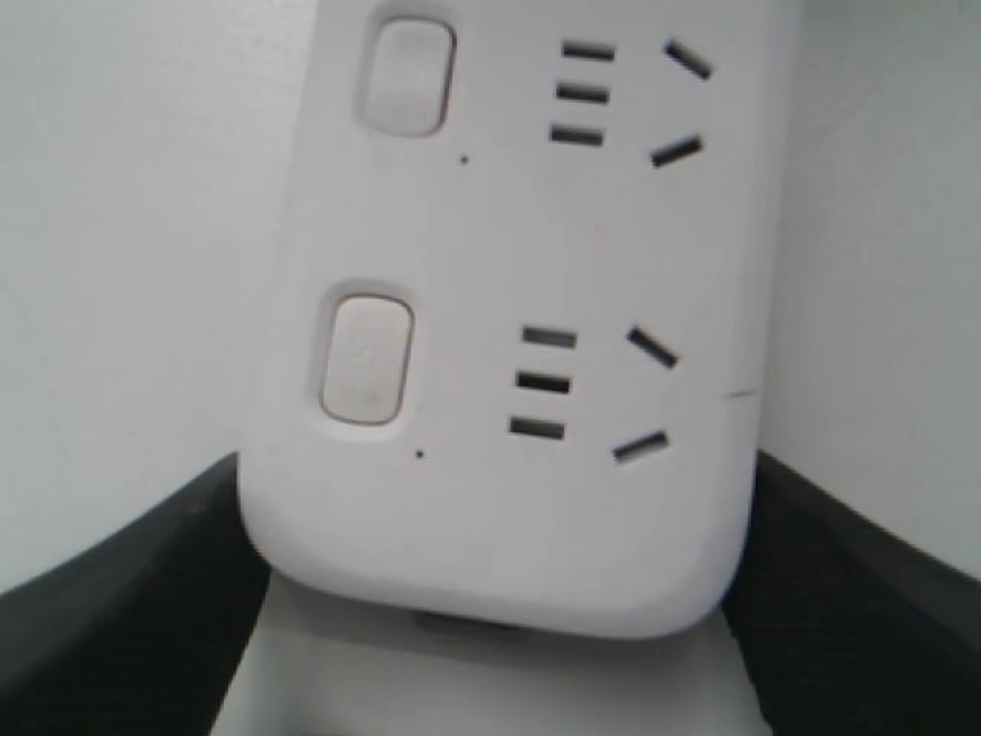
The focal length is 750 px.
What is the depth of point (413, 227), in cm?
10.2
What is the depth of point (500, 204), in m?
0.103
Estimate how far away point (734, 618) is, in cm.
11.5
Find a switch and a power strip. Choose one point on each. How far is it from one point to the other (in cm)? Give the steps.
Switch: pixel (414, 49), depth ≈ 10.7 cm
Power strip: pixel (501, 430), depth ≈ 9.7 cm
Offset in the image plane ≈ 5.4 cm
Depth offset = 10.7 - 9.7 = 1.0 cm
Straight-line distance = √(offset in the image plane² + depth offset²) = √(5.4² + 1.0²) = 5.5 cm
